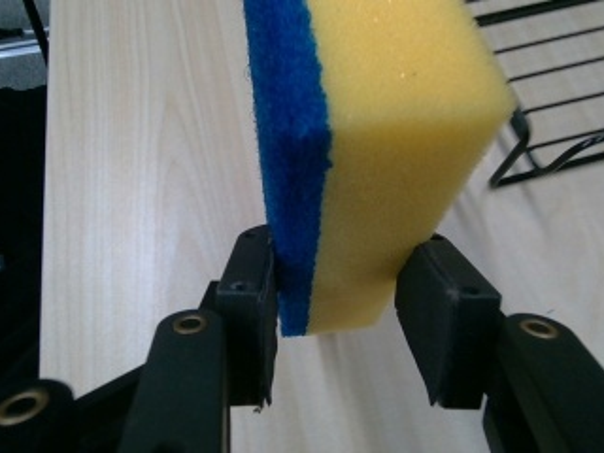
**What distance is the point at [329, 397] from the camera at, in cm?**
About 17.0 cm.

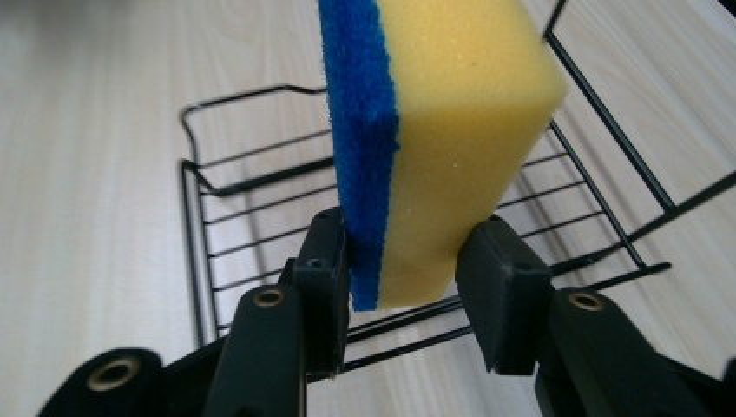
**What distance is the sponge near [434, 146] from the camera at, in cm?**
About 5.6 cm.

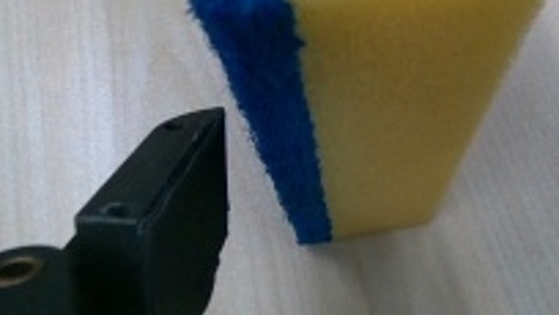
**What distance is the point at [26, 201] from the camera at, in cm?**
About 16.9 cm.

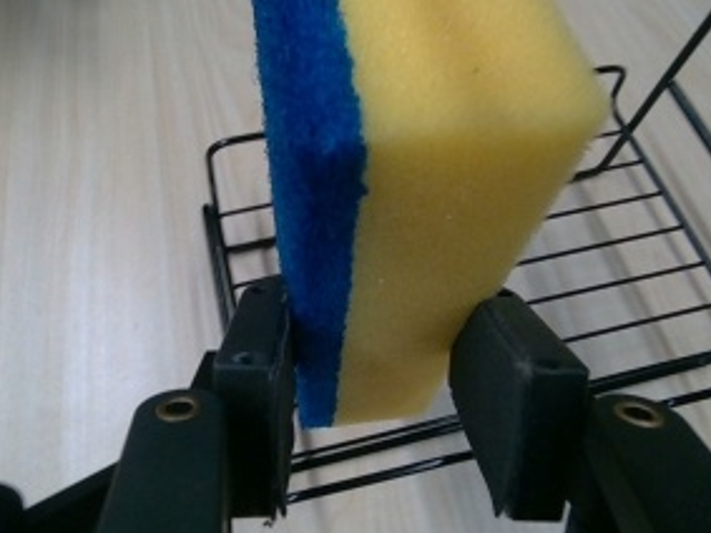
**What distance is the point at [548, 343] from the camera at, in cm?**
About 7.8 cm.

